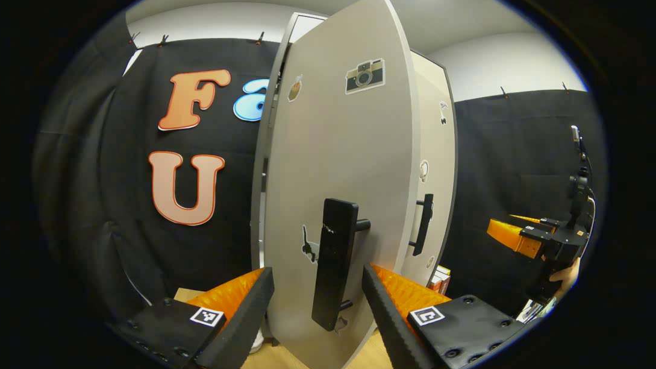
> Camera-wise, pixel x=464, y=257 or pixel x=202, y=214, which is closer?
pixel x=202, y=214
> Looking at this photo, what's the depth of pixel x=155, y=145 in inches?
roughly 19.2 inches
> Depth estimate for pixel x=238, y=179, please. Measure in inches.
roughly 26.0 inches
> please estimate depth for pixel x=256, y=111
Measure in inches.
roughly 26.5 inches
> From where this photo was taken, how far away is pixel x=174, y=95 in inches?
roughly 19.8 inches
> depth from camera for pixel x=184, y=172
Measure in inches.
roughly 22.0 inches
